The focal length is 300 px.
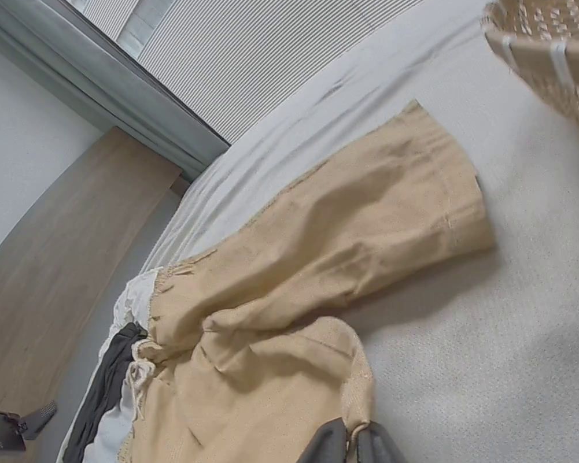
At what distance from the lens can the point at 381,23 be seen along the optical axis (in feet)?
3.078

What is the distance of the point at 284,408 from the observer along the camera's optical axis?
0.152 meters

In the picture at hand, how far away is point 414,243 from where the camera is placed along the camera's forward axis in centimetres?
14.3

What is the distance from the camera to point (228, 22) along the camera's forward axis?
1.056m

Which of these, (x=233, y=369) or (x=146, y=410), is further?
(x=146, y=410)

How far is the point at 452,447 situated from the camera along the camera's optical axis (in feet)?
0.302

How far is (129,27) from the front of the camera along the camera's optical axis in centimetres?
113.0

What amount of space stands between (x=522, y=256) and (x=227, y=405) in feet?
0.726

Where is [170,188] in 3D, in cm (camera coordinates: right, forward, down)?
(-57.4, 143.2, -20.8)

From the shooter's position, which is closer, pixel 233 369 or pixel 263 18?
pixel 233 369

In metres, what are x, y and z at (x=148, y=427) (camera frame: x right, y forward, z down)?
(-0.168, 0.286, 0.211)

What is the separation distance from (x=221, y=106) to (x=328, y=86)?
768 mm

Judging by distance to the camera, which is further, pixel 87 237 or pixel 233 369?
pixel 87 237

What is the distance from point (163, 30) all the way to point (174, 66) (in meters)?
0.158

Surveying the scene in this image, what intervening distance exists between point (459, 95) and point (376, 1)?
3.137 feet

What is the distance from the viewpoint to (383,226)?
0.208m

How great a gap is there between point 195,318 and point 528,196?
296mm

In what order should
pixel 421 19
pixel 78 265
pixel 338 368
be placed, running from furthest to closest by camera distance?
pixel 78 265 → pixel 421 19 → pixel 338 368

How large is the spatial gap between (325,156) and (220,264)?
19.1cm

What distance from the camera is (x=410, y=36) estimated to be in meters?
0.497

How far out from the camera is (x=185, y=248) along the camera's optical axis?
27.92 inches

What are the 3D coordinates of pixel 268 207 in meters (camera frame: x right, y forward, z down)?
(-0.027, 0.373, -0.030)

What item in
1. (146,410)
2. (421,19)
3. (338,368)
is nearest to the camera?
(338,368)
